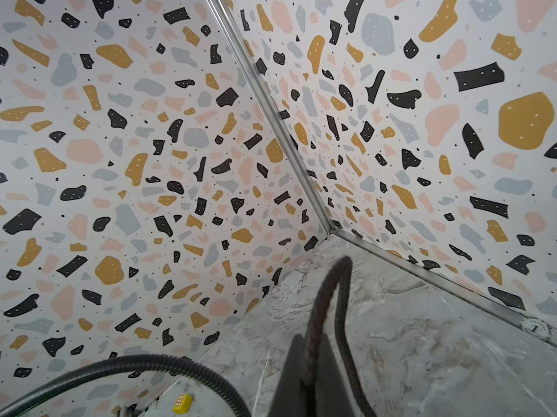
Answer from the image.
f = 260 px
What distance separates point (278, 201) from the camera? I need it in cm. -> Depth: 82.8 centimetres.
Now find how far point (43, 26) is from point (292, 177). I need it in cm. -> Looks like 62.0 centimetres.
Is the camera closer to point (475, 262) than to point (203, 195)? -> Yes
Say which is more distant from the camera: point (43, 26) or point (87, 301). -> My answer is point (87, 301).
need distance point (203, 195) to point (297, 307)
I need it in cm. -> ~37.5 centimetres
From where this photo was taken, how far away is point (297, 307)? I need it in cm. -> Its depth is about 69.5 centimetres.
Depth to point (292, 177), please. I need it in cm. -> 82.8 centimetres or so.
